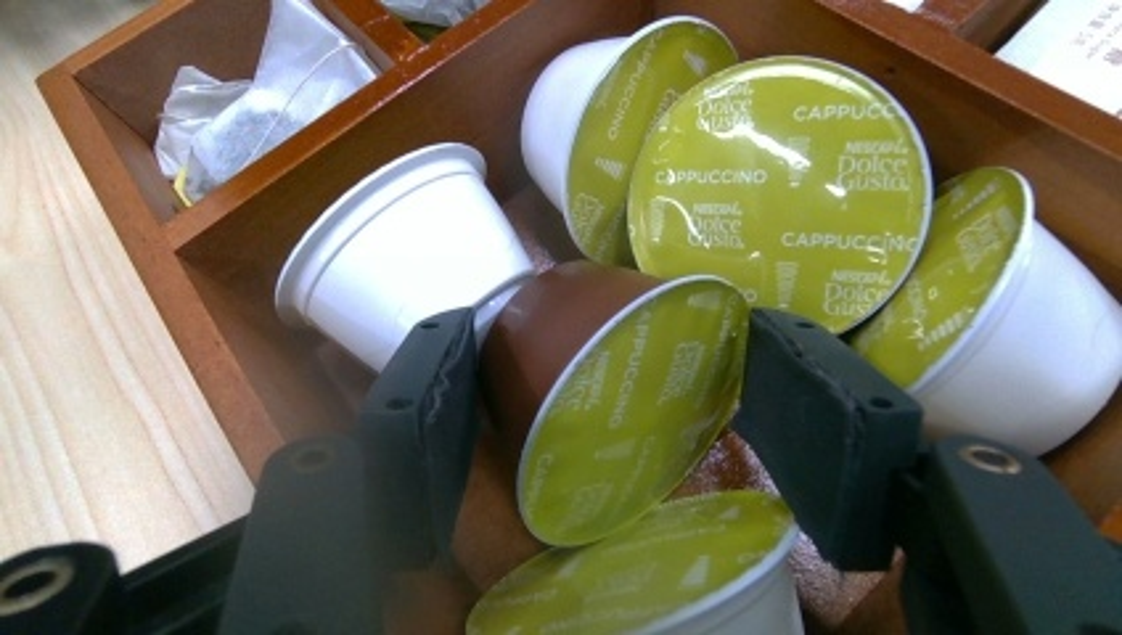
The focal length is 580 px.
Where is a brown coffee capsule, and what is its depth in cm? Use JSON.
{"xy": [623, 398], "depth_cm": 7.9}
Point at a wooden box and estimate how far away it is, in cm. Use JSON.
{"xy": [144, 215], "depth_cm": 10.7}
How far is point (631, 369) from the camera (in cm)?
7.8
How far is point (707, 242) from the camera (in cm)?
10.9
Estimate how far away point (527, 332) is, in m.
0.083
